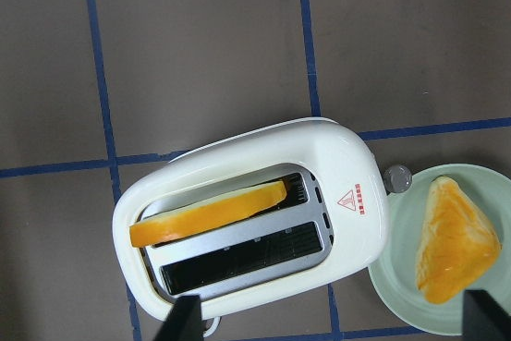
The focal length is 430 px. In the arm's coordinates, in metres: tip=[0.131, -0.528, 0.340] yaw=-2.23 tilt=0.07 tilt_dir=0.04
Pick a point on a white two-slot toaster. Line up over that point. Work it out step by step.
White two-slot toaster: pixel (325, 233)
Where the gripper would land: (323, 209)
Offset right in the image ≈ 0.003 m
Offset up in the image ≈ -0.020 m
Image right, in the arm's axes = (cos(yaw), sin(yaw)) = (cos(-2.23), sin(-2.23)) = (-0.612, -0.790)
Image up, in the arm's axes = (-sin(yaw), cos(yaw)) = (0.790, -0.612)
Move = offset right · image right + offset up · image up = 0.003 · (-0.612, -0.790) + (-0.020) · (0.790, -0.612) = (-0.018, 0.010) m
New position = tip + move = (0.131, -0.528) + (-0.018, 0.010) = (0.113, -0.518) m
Distance to move = √((-0.018)² + 0.010²) = 0.021 m
Lined up before the move (within 0.02 m)? 0.021 ≥ 0.02, so no
